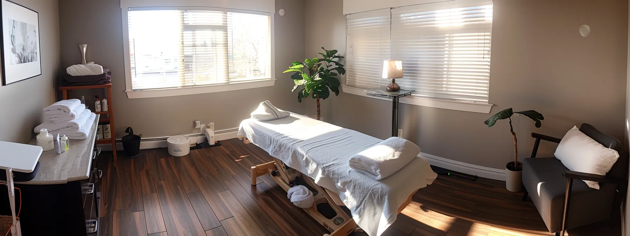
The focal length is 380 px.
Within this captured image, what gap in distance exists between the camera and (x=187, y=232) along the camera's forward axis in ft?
8.80

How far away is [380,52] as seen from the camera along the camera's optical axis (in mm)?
4375

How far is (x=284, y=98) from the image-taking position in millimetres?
5570

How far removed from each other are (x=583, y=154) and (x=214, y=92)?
12.8 feet

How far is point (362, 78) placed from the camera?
15.5 ft

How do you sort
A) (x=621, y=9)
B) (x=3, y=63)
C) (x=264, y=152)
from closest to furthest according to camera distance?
(x=3, y=63) → (x=621, y=9) → (x=264, y=152)

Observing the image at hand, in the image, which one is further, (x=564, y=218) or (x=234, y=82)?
(x=234, y=82)

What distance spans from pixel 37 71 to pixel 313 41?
3.31 meters

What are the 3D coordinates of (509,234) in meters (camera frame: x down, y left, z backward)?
(0.81, -1.34, -2.64)

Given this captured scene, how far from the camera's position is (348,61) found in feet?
15.9

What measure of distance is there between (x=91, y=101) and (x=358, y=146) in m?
3.09

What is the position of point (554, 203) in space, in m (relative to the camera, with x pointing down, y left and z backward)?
(0.55, -1.54, -2.46)

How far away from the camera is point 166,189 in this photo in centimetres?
343

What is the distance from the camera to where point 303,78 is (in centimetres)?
481

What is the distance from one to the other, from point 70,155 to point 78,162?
0.19 m

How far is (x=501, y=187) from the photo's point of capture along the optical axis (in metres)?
3.46

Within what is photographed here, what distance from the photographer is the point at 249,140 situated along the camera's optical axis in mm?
3590

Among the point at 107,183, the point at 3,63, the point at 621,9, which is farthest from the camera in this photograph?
the point at 107,183

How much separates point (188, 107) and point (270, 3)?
177 cm

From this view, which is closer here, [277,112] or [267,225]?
[267,225]

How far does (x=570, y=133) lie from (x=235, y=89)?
3.71 m

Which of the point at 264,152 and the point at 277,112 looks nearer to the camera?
the point at 277,112

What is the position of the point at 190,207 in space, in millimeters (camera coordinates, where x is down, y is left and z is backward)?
(720, 999, -3059)
